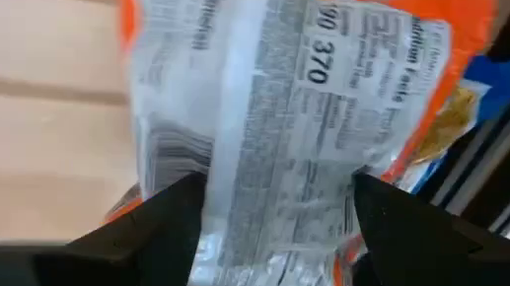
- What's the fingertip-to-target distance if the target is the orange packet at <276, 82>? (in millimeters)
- It measures 38 mm.
